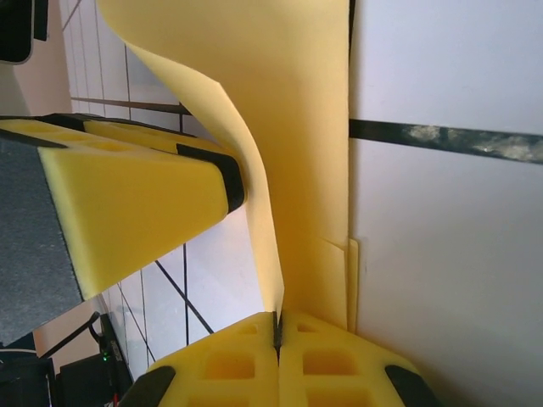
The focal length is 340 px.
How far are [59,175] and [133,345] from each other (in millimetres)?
335

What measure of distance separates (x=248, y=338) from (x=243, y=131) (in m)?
0.052

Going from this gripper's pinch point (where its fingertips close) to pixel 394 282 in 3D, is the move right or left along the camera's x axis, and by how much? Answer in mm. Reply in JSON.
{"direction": "right", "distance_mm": 24}

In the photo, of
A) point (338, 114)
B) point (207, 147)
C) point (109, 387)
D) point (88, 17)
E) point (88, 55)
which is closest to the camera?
point (338, 114)

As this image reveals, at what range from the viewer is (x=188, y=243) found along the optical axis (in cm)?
17.0

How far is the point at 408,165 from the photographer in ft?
0.208

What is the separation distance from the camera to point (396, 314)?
70 millimetres

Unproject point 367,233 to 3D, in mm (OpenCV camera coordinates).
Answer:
(21, 6, 74)

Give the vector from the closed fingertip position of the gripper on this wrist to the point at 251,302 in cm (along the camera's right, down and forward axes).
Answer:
(-0.9, 0.0, 2.9)

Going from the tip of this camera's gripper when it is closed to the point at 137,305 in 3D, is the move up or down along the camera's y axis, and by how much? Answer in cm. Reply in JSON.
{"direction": "down", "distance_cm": 5.4}

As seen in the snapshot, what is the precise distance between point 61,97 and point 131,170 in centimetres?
61.0

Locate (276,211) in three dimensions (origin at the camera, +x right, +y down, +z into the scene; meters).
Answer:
(0.001, 0.001, 0.090)

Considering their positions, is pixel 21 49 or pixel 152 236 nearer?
pixel 152 236

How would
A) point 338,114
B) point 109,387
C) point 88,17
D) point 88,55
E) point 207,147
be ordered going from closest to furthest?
point 338,114 → point 207,147 → point 88,17 → point 88,55 → point 109,387

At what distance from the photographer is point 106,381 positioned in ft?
1.363

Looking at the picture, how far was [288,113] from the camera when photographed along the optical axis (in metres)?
0.081

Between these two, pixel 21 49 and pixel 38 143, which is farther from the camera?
pixel 21 49

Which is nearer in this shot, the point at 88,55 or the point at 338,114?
the point at 338,114

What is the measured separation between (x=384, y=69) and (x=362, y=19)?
0.012 m

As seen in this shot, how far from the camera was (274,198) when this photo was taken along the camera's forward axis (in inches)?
3.55

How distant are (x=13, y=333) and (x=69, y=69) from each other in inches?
21.97

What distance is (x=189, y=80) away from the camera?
9.6 cm

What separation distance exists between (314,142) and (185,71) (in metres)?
0.045

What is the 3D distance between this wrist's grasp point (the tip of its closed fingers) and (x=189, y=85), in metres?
0.075

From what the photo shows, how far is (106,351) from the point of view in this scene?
0.451 meters

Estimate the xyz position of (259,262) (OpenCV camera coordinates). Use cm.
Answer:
(-0.4, 1.7, 10.1)

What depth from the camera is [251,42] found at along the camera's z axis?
8.6 cm
